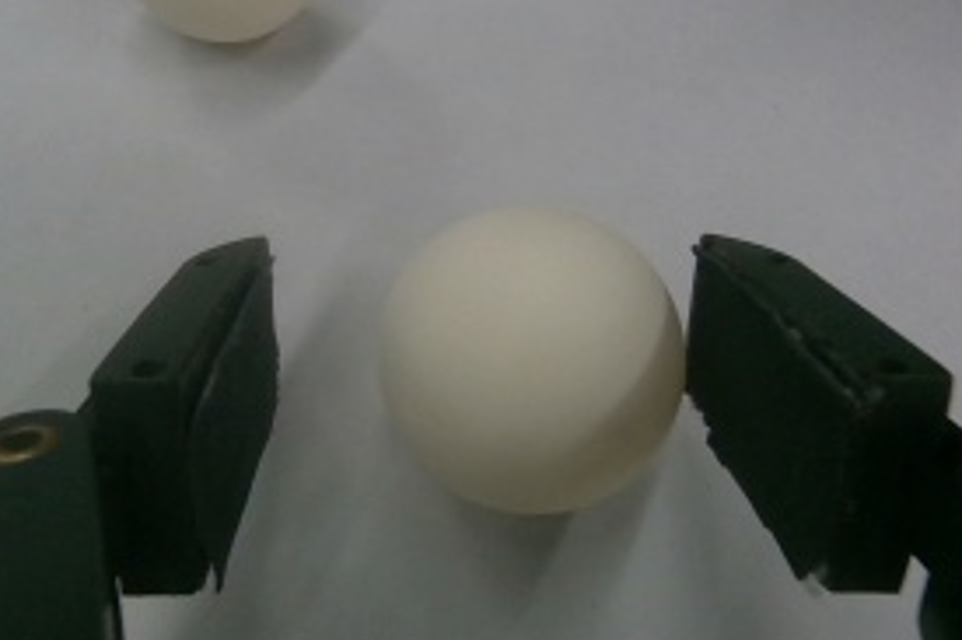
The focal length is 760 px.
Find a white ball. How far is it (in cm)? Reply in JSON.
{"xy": [529, 358], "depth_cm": 7.5}
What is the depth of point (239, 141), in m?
0.144
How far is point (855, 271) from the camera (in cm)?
14.5
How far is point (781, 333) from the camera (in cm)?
6.8
